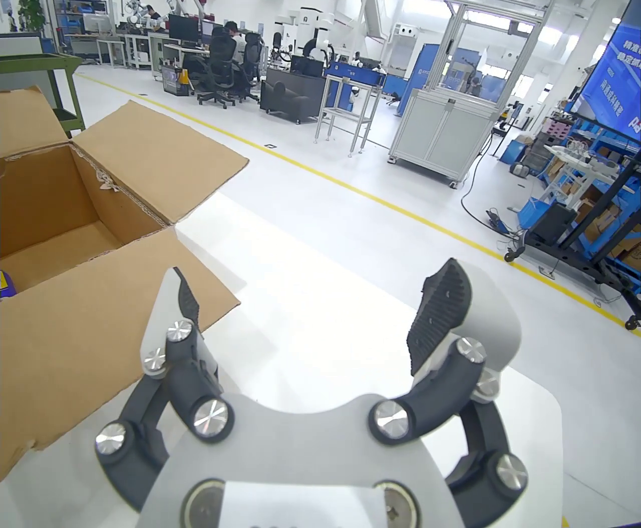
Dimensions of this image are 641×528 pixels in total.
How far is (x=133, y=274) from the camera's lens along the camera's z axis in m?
0.211

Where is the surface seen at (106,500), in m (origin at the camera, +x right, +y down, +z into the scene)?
(-0.193, 0.238, 0.204)

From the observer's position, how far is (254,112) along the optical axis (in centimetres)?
398.6

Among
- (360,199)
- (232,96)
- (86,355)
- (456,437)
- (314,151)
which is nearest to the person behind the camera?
(86,355)

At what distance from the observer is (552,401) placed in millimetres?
336

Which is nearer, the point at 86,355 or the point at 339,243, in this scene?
the point at 86,355

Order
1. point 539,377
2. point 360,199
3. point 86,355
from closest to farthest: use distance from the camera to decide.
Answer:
point 86,355 < point 539,377 < point 360,199

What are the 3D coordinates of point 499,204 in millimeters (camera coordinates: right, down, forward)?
(2331, -613, 2751)

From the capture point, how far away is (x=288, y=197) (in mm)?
1954

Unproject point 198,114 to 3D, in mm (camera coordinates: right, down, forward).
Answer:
(-1535, -1986, 3310)

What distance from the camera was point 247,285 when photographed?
421mm

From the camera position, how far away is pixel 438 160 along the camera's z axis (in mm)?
2832

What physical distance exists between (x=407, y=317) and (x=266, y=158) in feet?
8.066

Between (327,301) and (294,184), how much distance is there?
1.884 meters

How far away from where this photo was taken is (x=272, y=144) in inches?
113.63

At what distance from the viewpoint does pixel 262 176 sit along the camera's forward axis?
2171mm

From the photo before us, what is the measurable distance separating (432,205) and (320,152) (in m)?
1.476

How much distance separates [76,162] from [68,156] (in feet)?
0.046

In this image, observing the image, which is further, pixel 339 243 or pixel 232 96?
pixel 232 96

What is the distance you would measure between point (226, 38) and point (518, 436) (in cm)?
521.0

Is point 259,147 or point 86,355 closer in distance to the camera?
point 86,355

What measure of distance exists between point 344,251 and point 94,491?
4.685ft

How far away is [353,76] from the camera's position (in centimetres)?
264.0
